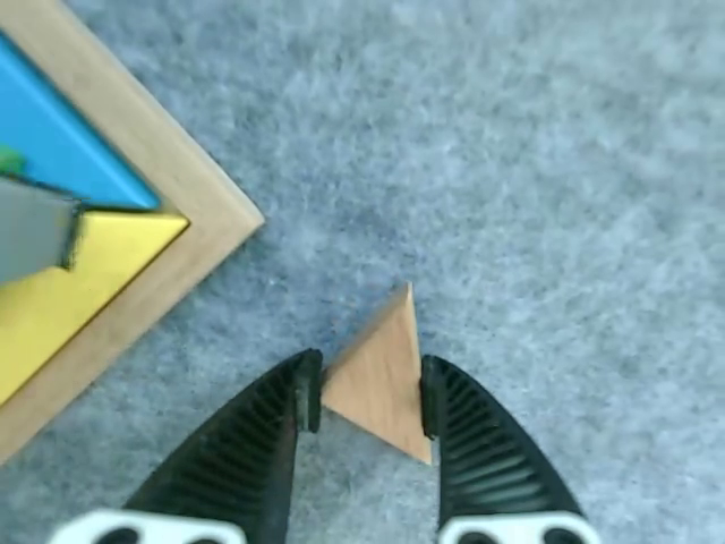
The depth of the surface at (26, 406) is 4.7 in.
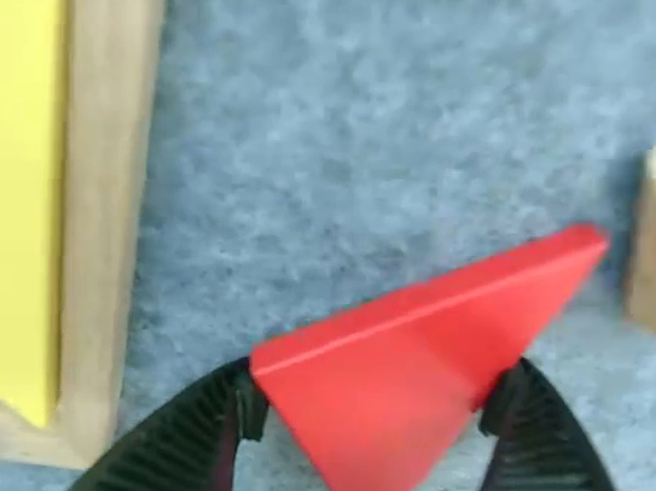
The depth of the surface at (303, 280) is 4.1 in.
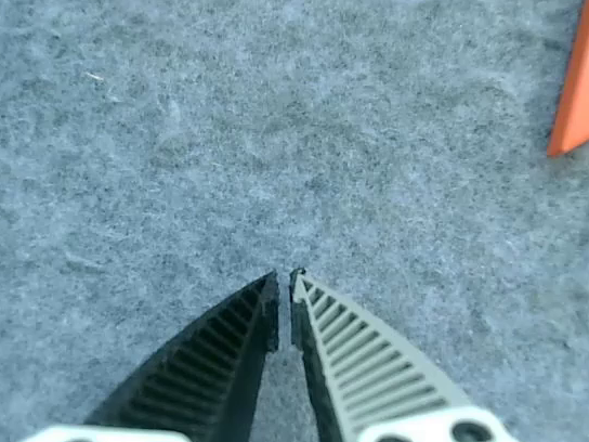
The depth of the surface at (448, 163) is 5.3 in.
